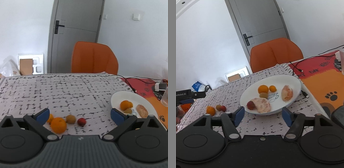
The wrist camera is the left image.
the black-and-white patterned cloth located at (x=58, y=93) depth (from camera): 0.352 m
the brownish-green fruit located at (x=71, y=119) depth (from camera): 0.244 m
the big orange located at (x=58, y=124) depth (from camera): 0.207 m
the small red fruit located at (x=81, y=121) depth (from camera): 0.243 m
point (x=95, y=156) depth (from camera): 0.041 m
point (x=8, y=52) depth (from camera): 1.210 m
